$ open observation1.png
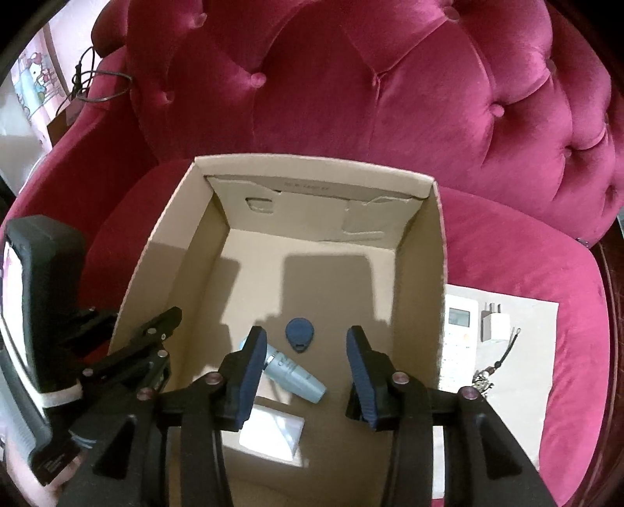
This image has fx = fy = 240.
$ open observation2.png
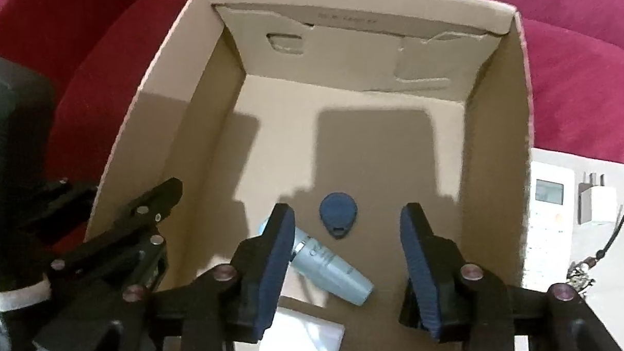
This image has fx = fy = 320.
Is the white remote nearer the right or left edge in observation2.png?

Right.

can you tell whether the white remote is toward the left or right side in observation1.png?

Right.

